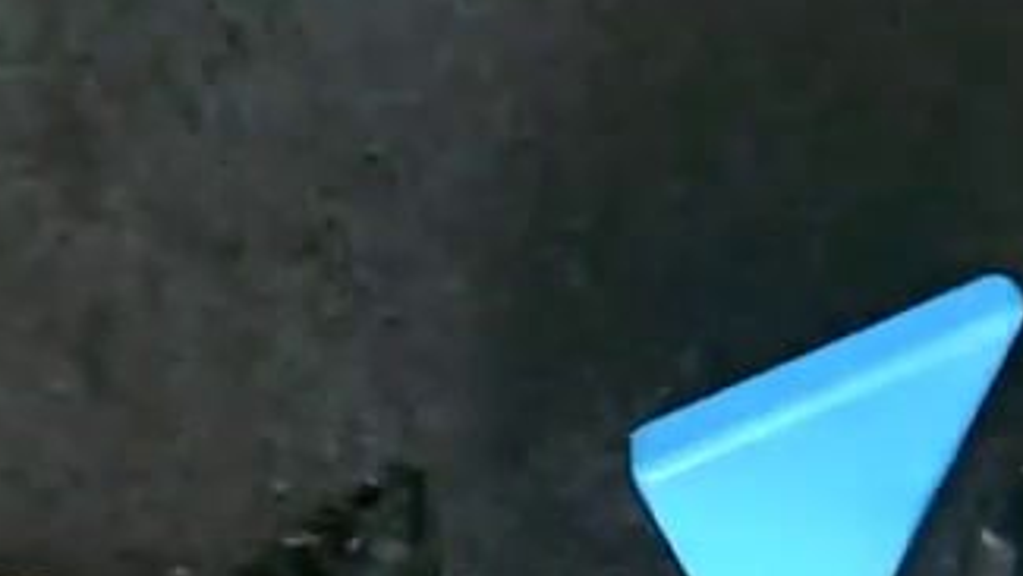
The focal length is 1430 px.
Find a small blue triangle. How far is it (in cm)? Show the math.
Position in the image: (788, 486)
Endpoints: (685, 408), (918, 525)
Apparent span = √((918 - 685)² + (525 - 408)²) = 261 px
Real span ≈ 2.3 cm
Depth = focal length × real span / apparent span = 1430 × 2.3 / 261 = 12.6 cm
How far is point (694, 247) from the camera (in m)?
0.121
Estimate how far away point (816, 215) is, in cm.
11.9
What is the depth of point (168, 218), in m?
0.124
